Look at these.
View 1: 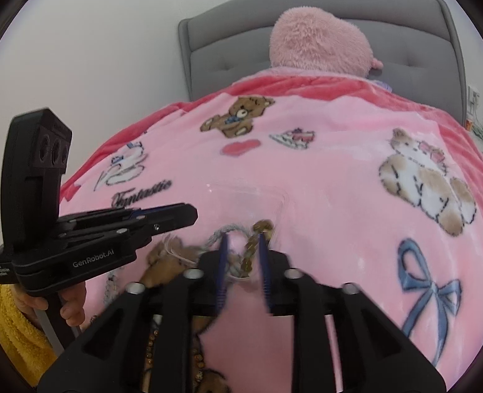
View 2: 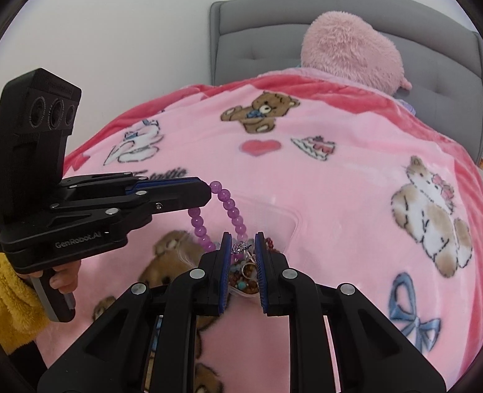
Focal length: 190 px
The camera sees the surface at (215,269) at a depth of 3 inches.
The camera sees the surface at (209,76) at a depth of 41 inches.
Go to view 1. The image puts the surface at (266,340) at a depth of 5 inches.
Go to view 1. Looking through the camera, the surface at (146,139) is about 22 inches away.
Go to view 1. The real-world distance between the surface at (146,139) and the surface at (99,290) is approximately 20 inches.
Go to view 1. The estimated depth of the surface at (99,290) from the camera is 8 inches.
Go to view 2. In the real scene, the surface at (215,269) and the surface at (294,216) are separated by 7 inches, point to point.
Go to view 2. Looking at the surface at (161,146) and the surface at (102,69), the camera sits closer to the surface at (161,146).
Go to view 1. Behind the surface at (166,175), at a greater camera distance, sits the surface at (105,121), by 14 inches.
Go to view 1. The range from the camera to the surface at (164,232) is 5 inches.
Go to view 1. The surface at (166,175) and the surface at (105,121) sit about 28 inches from each other.
